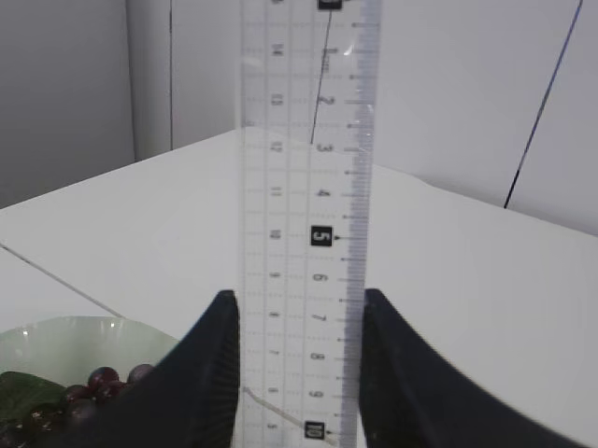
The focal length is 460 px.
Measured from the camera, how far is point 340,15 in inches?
3.75

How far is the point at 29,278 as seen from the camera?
0.508 m

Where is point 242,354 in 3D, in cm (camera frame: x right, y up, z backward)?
(-1.5, -3.6, -11.4)

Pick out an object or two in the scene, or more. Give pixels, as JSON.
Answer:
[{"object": "clear ruler", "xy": [308, 215]}]

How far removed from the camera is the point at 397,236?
666 millimetres

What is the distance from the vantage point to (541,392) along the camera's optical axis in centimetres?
43.2

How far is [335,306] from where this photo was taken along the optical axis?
0.357 ft

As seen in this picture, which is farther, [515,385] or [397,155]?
[397,155]

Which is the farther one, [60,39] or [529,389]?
[60,39]

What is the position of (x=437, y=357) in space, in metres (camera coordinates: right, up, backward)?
(0.025, -0.028, -0.085)

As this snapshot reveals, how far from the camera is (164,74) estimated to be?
1106 millimetres

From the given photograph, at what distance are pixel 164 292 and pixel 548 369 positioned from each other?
40.5 centimetres

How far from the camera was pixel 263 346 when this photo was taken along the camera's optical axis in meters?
0.113

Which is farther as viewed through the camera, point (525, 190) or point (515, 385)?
point (525, 190)

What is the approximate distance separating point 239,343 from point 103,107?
1170 millimetres

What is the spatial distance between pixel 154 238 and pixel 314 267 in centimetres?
53.3

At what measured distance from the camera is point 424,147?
848 millimetres

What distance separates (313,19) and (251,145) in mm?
30
